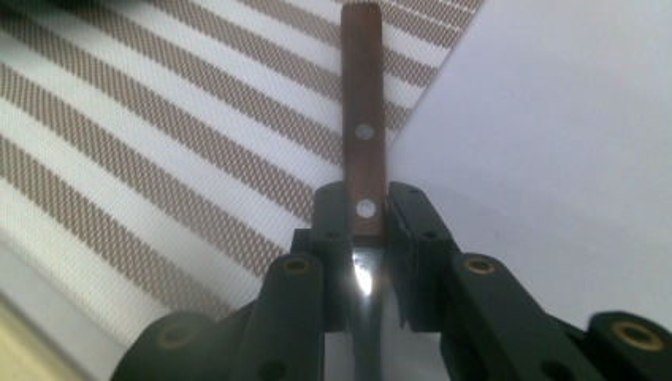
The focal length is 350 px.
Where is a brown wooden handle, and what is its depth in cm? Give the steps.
Position in the image: (357, 162)
Opposite edges: (342, 125), (382, 124)
Size in the image = √((382 - 342)² + (125 - 124)²) = 40 px
Actual size ≈ 1.1 cm
Depth = focal length · actual size / size in the image = 350 · 1.1 / 40 = 9.6 cm
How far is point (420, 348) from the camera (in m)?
0.096
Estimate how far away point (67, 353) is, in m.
0.099
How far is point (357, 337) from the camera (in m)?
0.083
